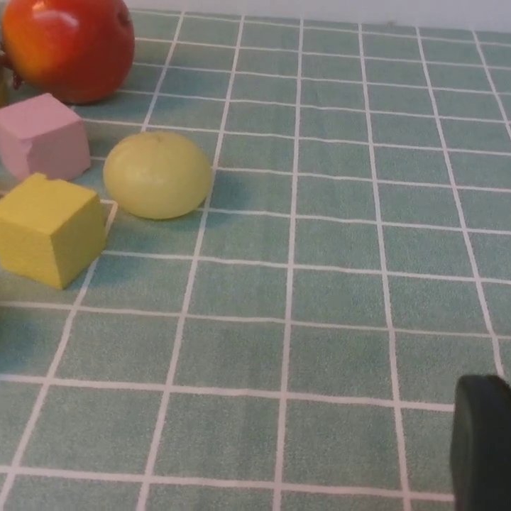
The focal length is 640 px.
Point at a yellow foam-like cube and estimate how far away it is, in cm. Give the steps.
Location: (47, 218)
Edges: (29, 277), (63, 180)
Apparent size = √((63 - 29)² + (277 - 180)²) = 103 px
Actual size ≈ 4.8 cm
Depth = focal length × actual size / apparent size = 640 × 4.8 / 103 = 29.8 cm
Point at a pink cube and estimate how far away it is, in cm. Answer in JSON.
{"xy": [37, 126], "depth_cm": 33.7}
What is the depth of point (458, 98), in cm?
46.6
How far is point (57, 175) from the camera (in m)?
0.35
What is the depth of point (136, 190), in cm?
31.8
